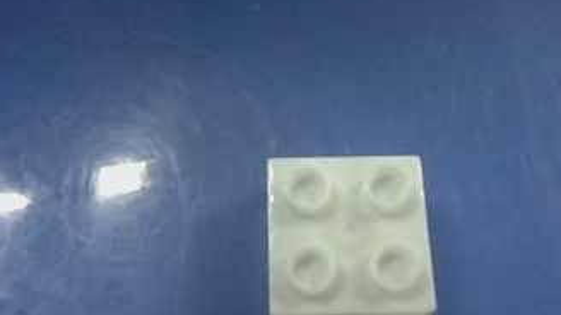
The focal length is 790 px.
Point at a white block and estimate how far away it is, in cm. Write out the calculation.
Location: (349, 254)
Endpoints: (270, 237), (427, 234)
Apparent size = √((427 − 270)² + (237 − 234)²) = 157 px
True size ≈ 3.1 cm
Depth = focal length × true size ÷ apparent size = 790 × 3.1 ÷ 157 = 15.6 cm
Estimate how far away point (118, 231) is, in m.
0.177
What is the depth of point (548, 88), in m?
0.196
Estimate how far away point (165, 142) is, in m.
0.186
